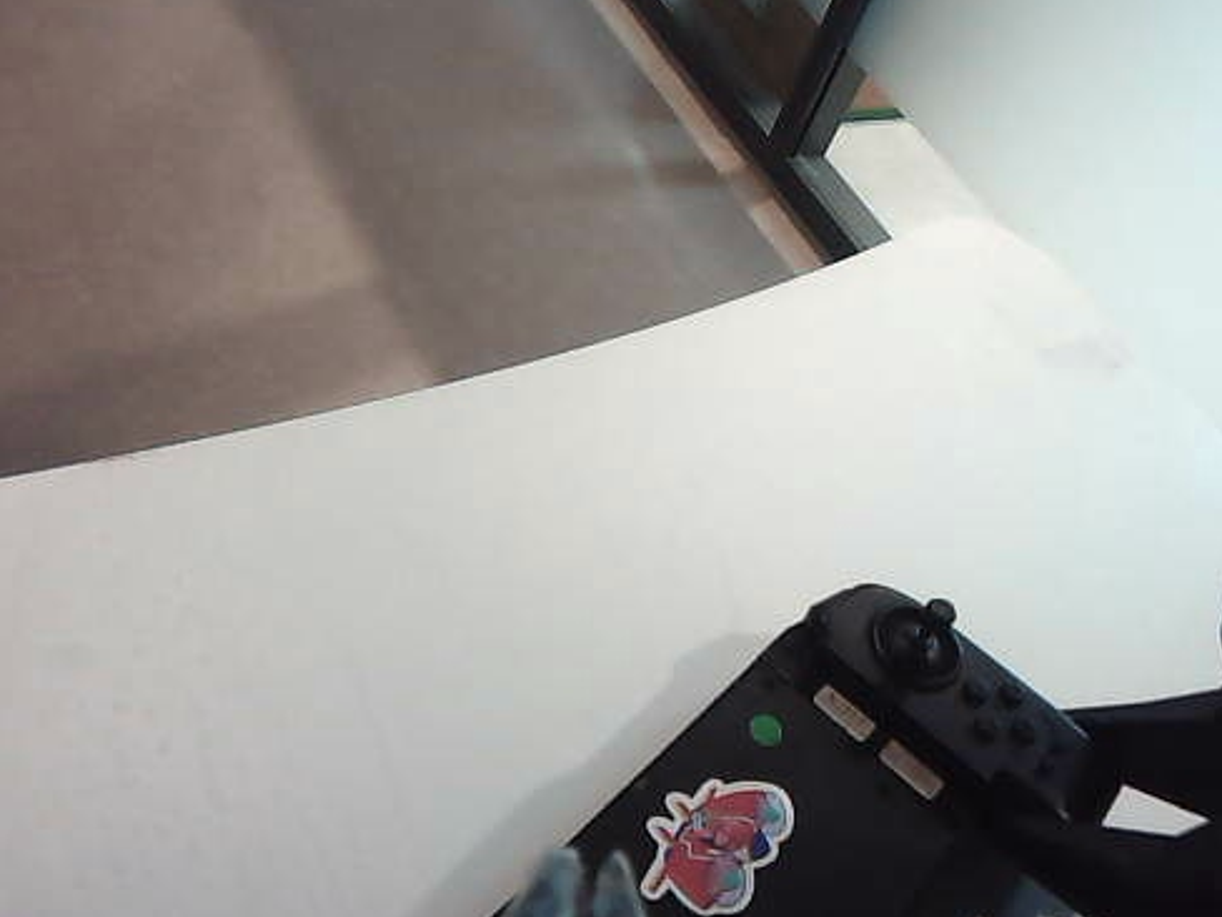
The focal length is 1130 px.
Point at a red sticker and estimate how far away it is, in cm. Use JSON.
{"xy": [722, 833], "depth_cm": 31.7}
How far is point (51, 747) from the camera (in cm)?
29.4
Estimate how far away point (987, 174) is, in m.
1.364
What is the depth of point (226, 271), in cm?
128.7
